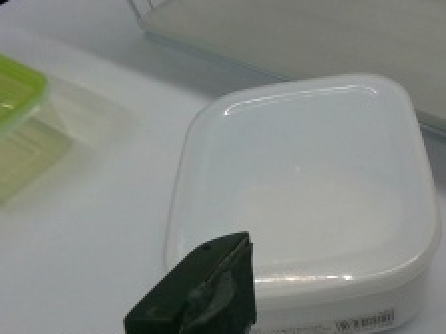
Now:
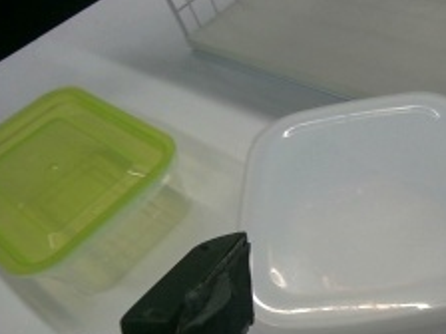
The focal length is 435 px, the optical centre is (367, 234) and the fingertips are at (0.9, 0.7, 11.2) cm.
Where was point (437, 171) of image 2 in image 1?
[373, 149]
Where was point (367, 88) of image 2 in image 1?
[312, 70]
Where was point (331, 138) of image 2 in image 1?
[271, 116]
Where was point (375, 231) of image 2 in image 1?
[310, 205]
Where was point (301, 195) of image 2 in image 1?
[238, 172]
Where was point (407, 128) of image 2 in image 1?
[346, 107]
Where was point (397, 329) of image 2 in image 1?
[328, 300]
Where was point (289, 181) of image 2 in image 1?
[227, 158]
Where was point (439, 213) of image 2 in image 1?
[372, 188]
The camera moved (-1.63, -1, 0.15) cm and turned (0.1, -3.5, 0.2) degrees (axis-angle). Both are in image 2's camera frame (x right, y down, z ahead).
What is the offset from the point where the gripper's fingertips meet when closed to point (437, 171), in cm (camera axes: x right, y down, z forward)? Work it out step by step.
Same point in image 1: (373, 149)
Lens distortion: small
Without the rotation = (373, 149) rotated by (-0.1, 3.5, -0.2) degrees = (399, 149)
Shift in x = 399 - 437 = -38 px
Pixels from centre = 399 - 367 = 32 px
Depth = (focal length * move right - pixels from centre * move ahead) / shift = (435 * (-1.63) - 32 * 0.15) / (-38) = (-709.05 - 4.8) / (-38) = -713.85 / (-38) = 18.8 cm
Right of the camera = (x - centre x) * depth / focal length = (437 - 367) * 18.8 / 435 = 3.0 cm
Down from the camera = (y - centre y) * depth / focal length = (171 - 234) * 18.8 / 435 = -2.7 cm
Offset = (right, down, depth) - fingertips = (3.0, -2.7, 18.8) - (0.9, 0.7, 11.2) = (2.1, -3.4, 7.6) cm
Is that point where the fingertips would close? no
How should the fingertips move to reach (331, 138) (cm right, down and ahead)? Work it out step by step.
Same point in image 1: (271, 116)
Lens distortion: small
Without the rotation = (271, 116) rotated by (-0.1, 3.5, -0.2) degrees = (298, 118)
Shift in x = 298 - 331 = -33 px
Pixels from centre = 298 - 367 = -69 px
Depth = (focal length * move right - pixels from centre * move ahead) / shift = (435 * (-1.63) - (-69) * 0.15) / (-33) = (-709.05 - (-10.35)) / (-33) = -698.7 / (-33) = 21.2 cm
Right of the camera = (x - centre x) * depth / focal length = (331 - 367) * 21.2 / 435 = -1.8 cm
Down from the camera = (y - centre y) * depth / focal length = (138 - 234) * 21.2 / 435 = -4.7 cm
Offset = (right, down, depth) - fingertips = (-1.8, -4.7, 21.2) - (0.9, 0.7, 11.2) = (-2.7, -5.4, 10.0) cm
Is that point where the fingertips would close? no
